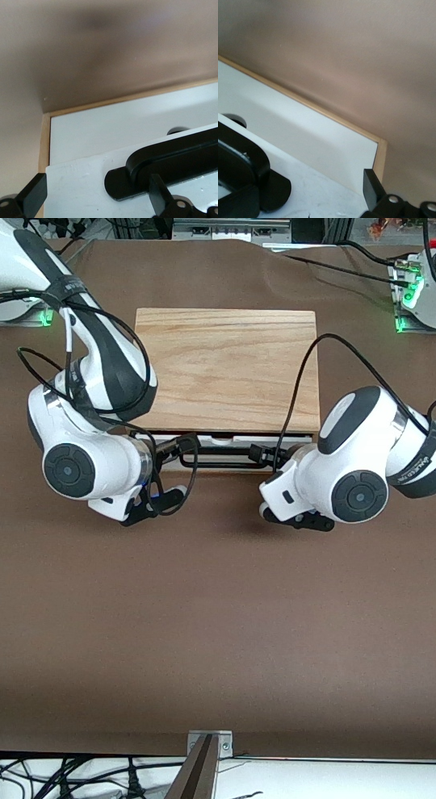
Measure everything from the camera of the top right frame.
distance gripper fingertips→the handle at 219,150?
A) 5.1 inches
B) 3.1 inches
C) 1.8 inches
B

